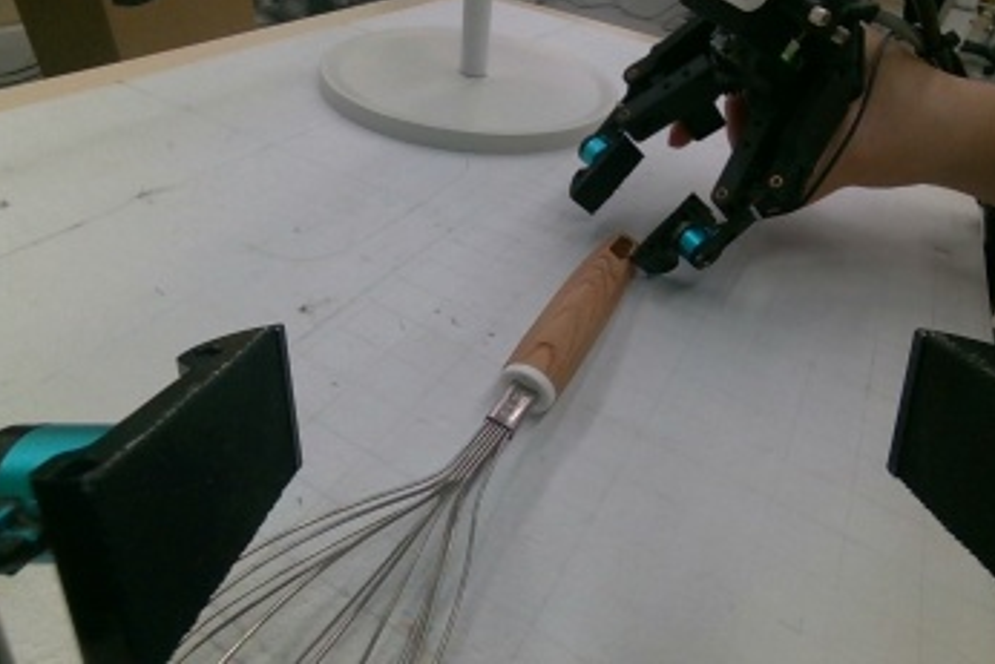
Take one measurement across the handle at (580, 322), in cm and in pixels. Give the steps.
Actual size: about 2.4 cm
Edges: (549, 302), (600, 336)
Apparent size = sqrt((600 - 549)^2 + (336 - 302)^2) = 61 px
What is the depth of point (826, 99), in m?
0.247
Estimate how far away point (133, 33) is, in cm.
148.5
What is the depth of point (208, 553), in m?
0.070
